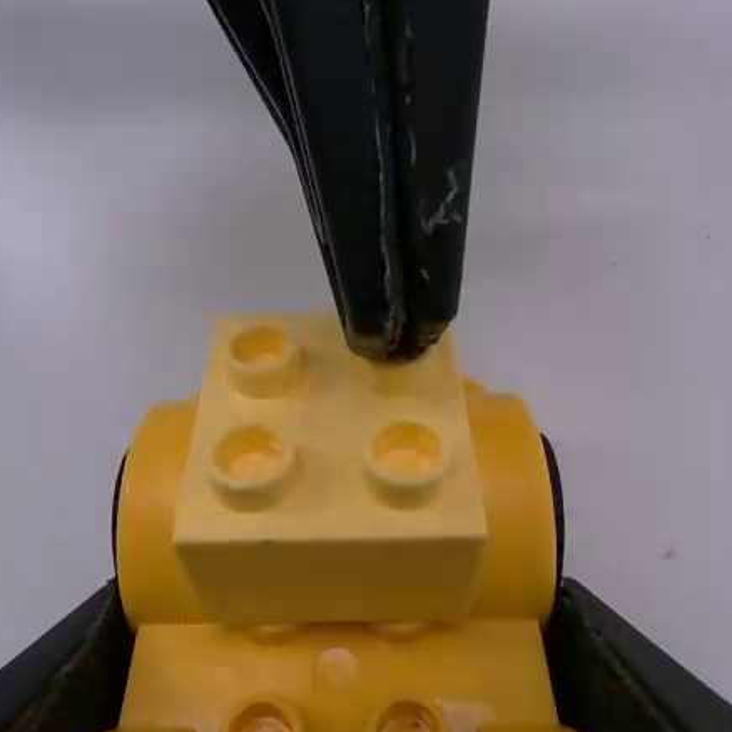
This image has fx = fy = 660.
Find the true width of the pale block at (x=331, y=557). 3.1 centimetres
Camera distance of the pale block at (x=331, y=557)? 6.8 centimetres
